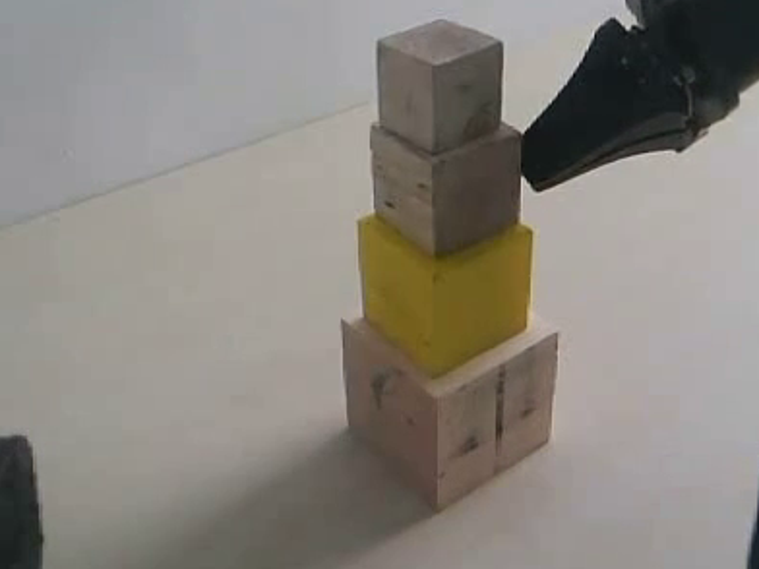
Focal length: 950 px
Relative to the gripper, how far over to the left or right is the yellow cube at 446,310, in mm? Digits only. Count right as positive. +21
How far must the arm move sideways so the gripper is aligned with the small wood cube at 442,70, in mm? Digits only. Count right as positive. +17
Forward distance along the approach axis, fingertips to the small wood cube at 442,70, in mm? Digits only. 285
